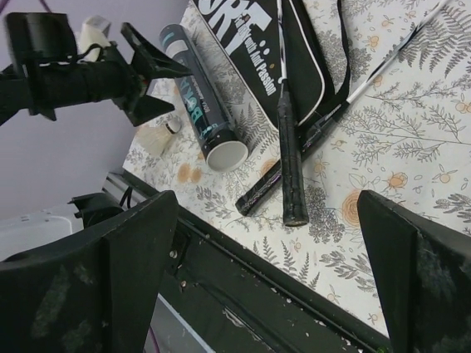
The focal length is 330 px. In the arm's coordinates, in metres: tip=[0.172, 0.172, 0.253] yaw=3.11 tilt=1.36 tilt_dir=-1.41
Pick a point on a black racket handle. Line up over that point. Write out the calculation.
Black racket handle: pixel (294, 205)
Where the gripper would land: (427, 252)
Gap right in the picture: about -0.123 m
Gap up in the picture: about 0.060 m
Picture right, in the arm's axes = (cos(yaw), sin(yaw)) = (cos(3.11), sin(3.11)) = (-1.000, 0.032)
Picture up, in the arm's axes = (-sin(yaw), cos(yaw)) = (-0.032, -1.000)
Move = gap right * picture right + gap up * picture up = -0.123 * (-1.000, 0.032) + 0.060 * (-0.032, -1.000) = (0.121, -0.064) m
Goal = tip + move = (0.172, 0.172) + (0.121, -0.064) = (0.293, 0.108) m
Length of the move = sqrt(0.121^2 + (-0.064)^2) = 0.137 m
Lined up before the move (within 0.02 m)? 0.137 >= 0.02, so no
